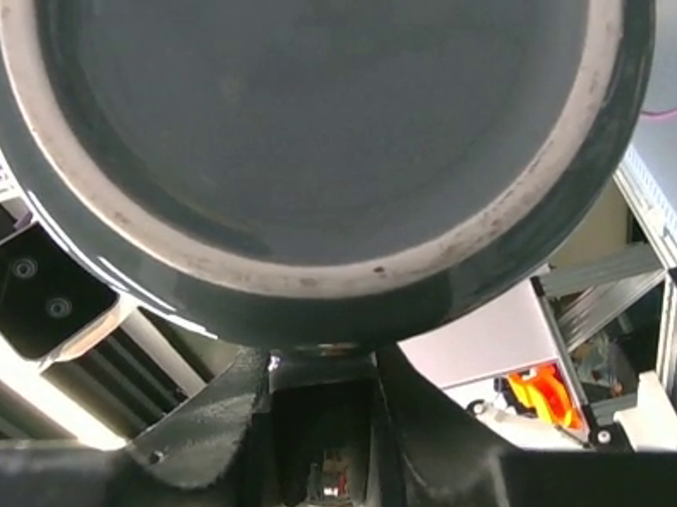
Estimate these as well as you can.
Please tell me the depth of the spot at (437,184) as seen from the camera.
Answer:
7.7 cm.
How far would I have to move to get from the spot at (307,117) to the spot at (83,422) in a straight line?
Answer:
319.8 cm.
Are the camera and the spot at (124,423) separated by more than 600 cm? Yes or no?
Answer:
No.
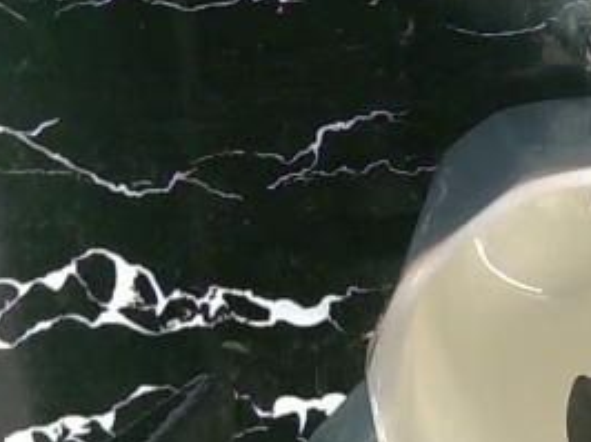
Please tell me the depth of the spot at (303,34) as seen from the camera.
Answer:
24.7 cm.
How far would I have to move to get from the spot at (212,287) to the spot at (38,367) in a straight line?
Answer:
6.7 cm.
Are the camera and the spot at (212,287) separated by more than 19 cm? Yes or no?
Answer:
Yes.
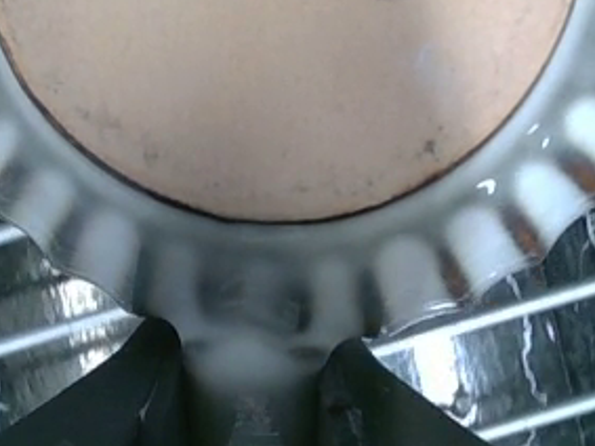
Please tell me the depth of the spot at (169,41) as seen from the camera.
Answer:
7.7 cm.
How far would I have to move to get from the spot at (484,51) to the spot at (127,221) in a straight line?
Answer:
4.0 cm.
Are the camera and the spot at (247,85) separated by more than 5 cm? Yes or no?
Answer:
Yes.
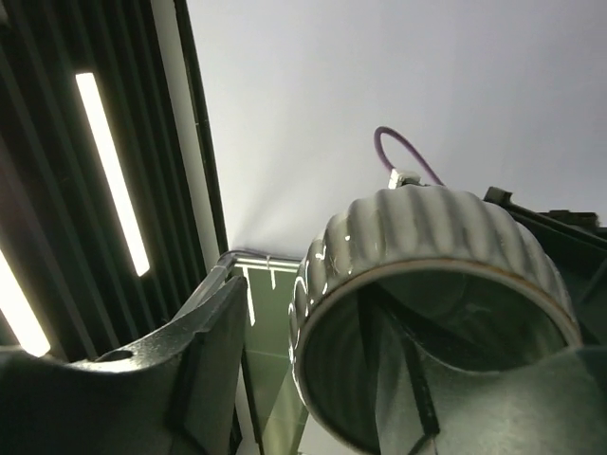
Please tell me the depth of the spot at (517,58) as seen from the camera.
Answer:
66.0 cm.
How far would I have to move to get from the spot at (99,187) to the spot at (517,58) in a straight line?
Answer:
202.1 cm.
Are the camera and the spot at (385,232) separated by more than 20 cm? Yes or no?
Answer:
No.
